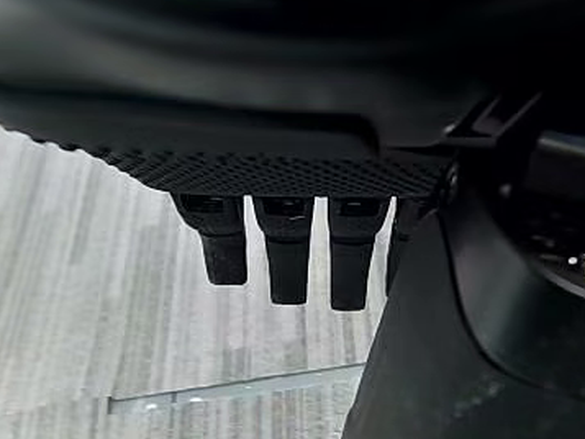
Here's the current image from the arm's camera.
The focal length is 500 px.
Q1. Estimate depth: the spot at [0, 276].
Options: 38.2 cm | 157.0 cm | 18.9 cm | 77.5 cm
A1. 77.5 cm

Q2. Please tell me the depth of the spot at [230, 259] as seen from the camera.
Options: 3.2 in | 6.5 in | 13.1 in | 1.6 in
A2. 6.5 in

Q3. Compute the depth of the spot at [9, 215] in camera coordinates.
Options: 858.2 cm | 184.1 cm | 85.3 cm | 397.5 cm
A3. 85.3 cm

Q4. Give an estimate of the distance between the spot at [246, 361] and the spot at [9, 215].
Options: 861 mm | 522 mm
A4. 522 mm

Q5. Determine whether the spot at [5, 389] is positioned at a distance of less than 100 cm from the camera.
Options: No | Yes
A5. Yes

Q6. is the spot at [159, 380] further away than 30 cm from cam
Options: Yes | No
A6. Yes

